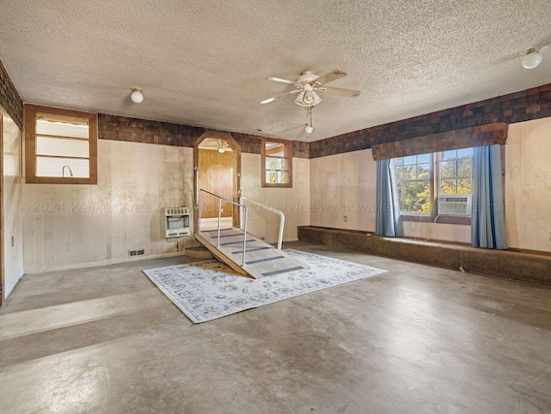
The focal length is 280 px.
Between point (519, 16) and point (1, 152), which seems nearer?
point (519, 16)

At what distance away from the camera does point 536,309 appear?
3.17 meters

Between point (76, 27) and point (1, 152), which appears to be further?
point (1, 152)

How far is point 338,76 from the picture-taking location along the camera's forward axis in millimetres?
3218

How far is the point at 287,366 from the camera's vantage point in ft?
6.80

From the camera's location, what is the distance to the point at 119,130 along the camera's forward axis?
5364 millimetres

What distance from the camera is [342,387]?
1.85 m

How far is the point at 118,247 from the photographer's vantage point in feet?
17.6

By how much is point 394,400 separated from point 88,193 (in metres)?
5.54

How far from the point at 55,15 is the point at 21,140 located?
311 cm

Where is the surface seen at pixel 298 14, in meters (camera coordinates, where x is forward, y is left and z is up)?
(2.46, -0.20, 1.69)

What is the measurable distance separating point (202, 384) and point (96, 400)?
2.09 ft

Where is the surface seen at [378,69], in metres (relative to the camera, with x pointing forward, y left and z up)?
(3.58, -1.29, 1.73)

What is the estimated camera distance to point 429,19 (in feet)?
8.52

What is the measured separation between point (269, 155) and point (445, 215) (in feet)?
14.2

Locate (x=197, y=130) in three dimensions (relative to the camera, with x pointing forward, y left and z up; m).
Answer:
(6.25, 1.77, 1.72)

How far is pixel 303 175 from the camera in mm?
8196

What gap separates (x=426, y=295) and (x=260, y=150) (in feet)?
16.4

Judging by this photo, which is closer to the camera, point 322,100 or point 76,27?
point 76,27

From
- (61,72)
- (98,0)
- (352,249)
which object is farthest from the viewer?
(352,249)

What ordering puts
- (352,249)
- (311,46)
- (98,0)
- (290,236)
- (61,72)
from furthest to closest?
(290,236) → (352,249) → (61,72) → (311,46) → (98,0)

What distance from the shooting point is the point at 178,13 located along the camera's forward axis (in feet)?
7.88

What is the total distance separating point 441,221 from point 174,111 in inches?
215
